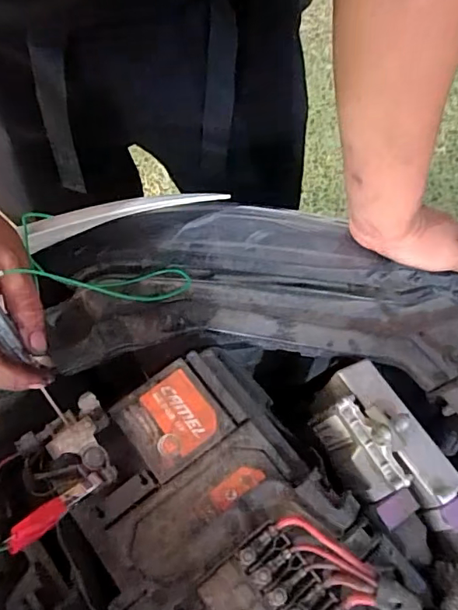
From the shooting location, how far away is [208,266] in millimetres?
461

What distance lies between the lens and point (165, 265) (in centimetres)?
45.6

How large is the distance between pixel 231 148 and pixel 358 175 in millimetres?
184

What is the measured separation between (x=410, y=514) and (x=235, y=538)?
5.78 inches

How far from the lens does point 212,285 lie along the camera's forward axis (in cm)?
45.9

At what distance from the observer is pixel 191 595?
0.33m

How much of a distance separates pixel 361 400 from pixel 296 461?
0.239 ft

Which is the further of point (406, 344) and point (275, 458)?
point (406, 344)

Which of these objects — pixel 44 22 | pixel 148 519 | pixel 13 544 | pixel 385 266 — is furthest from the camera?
pixel 385 266

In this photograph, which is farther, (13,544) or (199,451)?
(199,451)

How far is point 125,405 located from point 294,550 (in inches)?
6.61

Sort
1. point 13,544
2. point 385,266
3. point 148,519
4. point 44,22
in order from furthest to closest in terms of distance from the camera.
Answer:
point 385,266 > point 44,22 > point 148,519 > point 13,544

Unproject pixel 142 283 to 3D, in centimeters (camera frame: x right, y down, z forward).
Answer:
(-7.9, -1.9, 45.8)

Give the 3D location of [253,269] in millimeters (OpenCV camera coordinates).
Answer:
(22, -32, 474)

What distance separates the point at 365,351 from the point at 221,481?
0.16 meters

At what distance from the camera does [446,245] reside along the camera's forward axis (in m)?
0.47

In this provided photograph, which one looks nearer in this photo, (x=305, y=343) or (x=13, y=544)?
(x=13, y=544)

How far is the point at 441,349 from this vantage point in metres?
0.44

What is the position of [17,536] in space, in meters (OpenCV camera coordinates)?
(-0.138, 0.151, 0.309)

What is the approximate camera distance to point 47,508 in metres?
0.33

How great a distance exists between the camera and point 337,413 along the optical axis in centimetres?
40.1

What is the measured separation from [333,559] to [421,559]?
0.313ft

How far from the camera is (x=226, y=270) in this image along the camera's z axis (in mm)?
465
